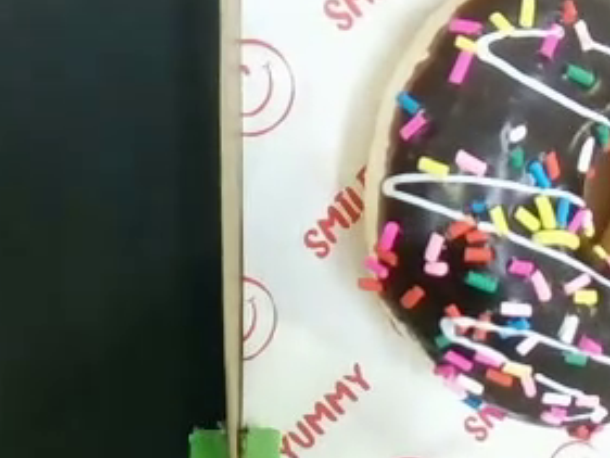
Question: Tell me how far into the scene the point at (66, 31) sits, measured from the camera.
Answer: around 13.8 cm

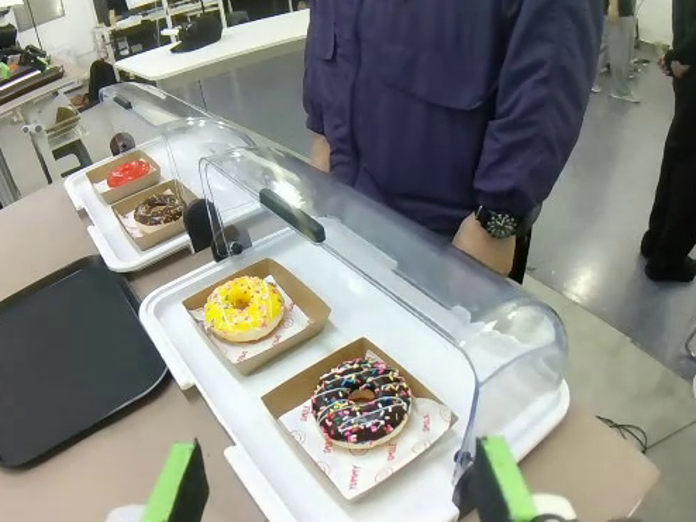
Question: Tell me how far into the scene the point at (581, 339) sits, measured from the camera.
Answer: around 149.6 cm

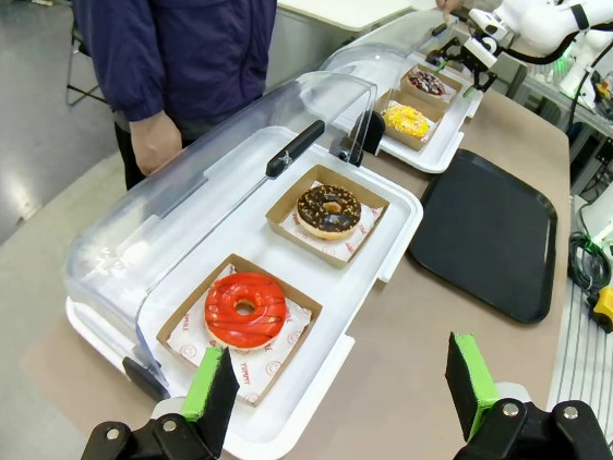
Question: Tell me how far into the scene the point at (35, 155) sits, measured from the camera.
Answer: around 171.4 cm

